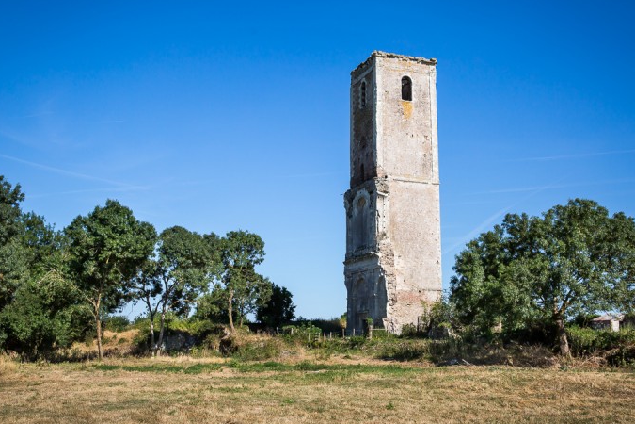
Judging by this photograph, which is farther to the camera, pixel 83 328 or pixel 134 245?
pixel 83 328

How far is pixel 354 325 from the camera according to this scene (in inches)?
1628

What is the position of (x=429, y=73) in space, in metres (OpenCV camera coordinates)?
(7.28, -9.03, 43.07)

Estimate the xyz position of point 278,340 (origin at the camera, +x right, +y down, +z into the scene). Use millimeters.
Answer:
(-1798, 5988, 31097)

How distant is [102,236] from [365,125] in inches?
797

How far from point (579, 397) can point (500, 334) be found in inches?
428

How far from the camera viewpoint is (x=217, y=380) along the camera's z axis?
19.9m

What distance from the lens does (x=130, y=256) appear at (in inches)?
1128

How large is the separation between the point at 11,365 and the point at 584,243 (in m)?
20.2

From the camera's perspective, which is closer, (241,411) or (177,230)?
(241,411)

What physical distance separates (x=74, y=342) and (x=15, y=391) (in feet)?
87.0

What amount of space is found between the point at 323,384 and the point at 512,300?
25.5ft

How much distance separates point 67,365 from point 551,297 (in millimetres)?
18388

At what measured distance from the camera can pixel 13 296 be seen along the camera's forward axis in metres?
31.0

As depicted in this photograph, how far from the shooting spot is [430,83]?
42.8 metres

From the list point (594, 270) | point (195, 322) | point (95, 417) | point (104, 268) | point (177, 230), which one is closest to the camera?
point (95, 417)

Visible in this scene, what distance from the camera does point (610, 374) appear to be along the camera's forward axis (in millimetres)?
18505

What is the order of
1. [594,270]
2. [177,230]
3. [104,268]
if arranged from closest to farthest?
[594,270]
[104,268]
[177,230]

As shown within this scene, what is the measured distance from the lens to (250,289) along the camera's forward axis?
44.6 m

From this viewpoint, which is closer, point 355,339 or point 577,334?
point 577,334

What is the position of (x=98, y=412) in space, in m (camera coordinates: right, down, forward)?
(-4.30, 3.92, 13.11)

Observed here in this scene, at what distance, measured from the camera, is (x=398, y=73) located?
4252 centimetres

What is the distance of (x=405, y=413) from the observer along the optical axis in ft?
43.3
